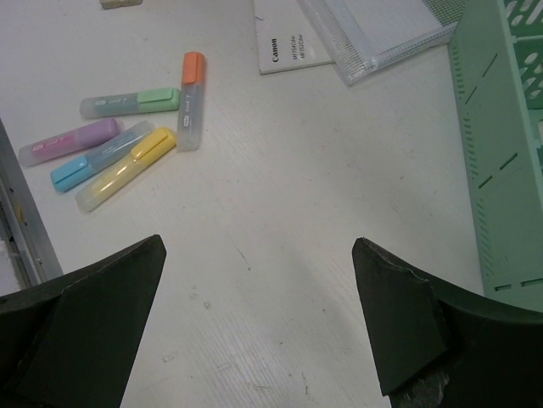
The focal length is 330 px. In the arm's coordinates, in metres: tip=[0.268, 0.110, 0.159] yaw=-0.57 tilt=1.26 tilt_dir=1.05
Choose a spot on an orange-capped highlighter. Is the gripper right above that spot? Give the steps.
Orange-capped highlighter: pixel (191, 106)
Going straight down, the gripper lands at: (288, 288)
Error right in the image ≈ -0.099 m
Error up in the image ≈ 0.184 m
Image right, in the arm's axes = (cos(yaw), sin(yaw)) = (cos(-0.57), sin(-0.57)) = (0.842, -0.540)
Image up, in the arm's axes = (-sin(yaw), cos(yaw)) = (0.540, 0.842)
Move = error right · image right + error up · image up = -0.099 · (0.842, -0.540) + 0.184 · (0.540, 0.842) = (0.016, 0.208) m
New position = tip + move = (0.268, 0.110) + (0.016, 0.208) = (0.284, 0.318) m
Length of the move = √(0.016² + 0.208²) = 0.209 m
Lined up (within 0.02 m)? 0.209 ≥ 0.02, so no
